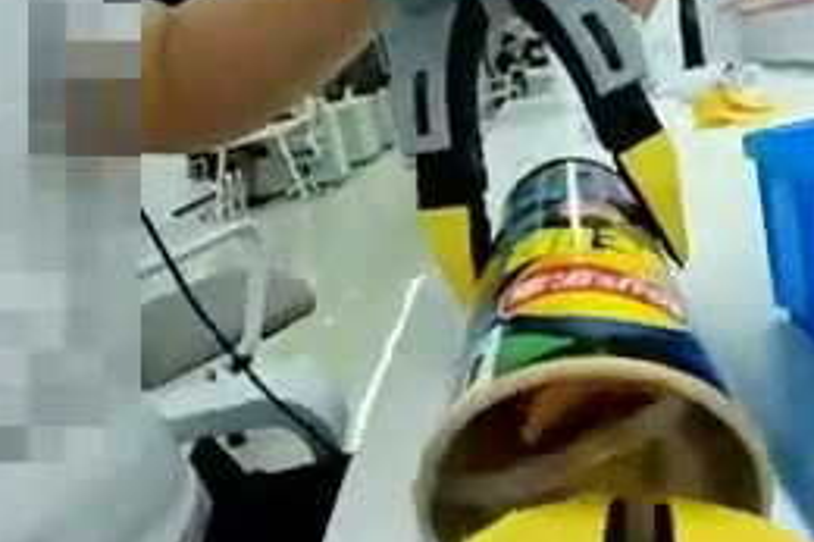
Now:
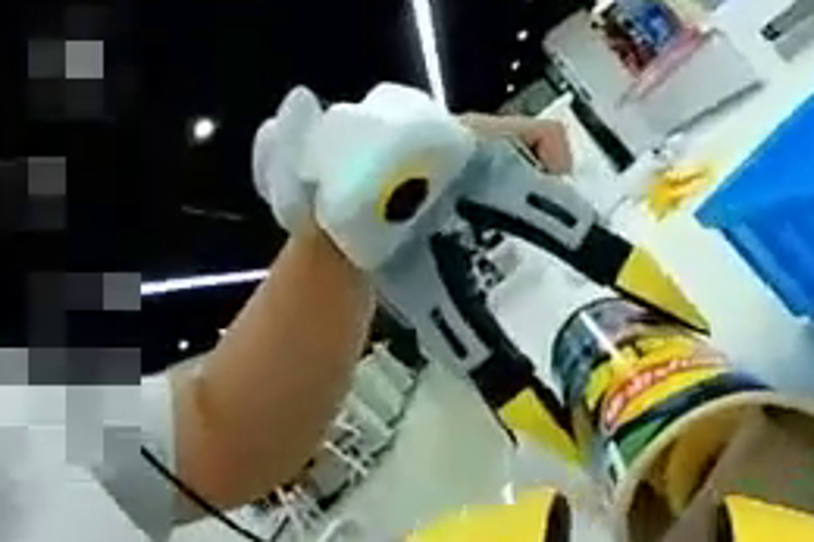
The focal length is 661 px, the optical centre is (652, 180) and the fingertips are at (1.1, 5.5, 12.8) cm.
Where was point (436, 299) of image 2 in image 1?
[430, 62]
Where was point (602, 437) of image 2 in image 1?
[495, 312]
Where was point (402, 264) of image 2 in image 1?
[417, 6]
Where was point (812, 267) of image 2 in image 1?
out of view
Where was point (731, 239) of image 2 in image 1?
[761, 185]
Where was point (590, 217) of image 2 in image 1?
[636, 71]
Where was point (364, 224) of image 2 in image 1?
out of view
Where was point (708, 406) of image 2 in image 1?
[629, 363]
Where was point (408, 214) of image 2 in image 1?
out of view
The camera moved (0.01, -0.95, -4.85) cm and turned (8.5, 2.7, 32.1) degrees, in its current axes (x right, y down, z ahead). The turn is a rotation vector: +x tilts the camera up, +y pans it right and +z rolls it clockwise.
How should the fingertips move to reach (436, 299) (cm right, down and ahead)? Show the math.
Match in image 1: (430, 62)
Lens distortion: small
With the camera's turn undone = (430, 62) rotated by (-8.5, -2.7, -32.1) degrees = (394, 301)
Shift in x = 394 − 436 = -42 px
Pixels from centre = 394 − 652 = -258 px
Depth = (focal length × move right − pixels from centre × move ahead) / shift = (661 × 0.01 − (-258) × (-4.85)) / (-42) = (6.61 − 1251.3) / (-42) = -1244.69 / (-42) = 29.6 cm
Right of the camera ≈ -10.1 cm
Down from the camera ≈ 5.6 cm
From the fingertips = (right, down, depth) − fingertips = (-10.1, 5.6, 29.6) − (1.1, 5.5, 12.8) = (-11.2, 0.1, 16.8) cm
Between the fingers? no
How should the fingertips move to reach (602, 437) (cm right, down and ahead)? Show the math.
Match in image 1: (495, 312)
Lens distortion: too large to triangulate
Depth ≈ 18.1 cm
Right of the camera ≈ -1.4 cm
Down from the camera ≈ 7.4 cm
From the fingertips = (right, down, depth) − fingertips = (-1.4, 7.4, 18.1) − (1.1, 5.5, 12.8) = (-2.5, 1.9, 5.3) cm
Between the fingers? no
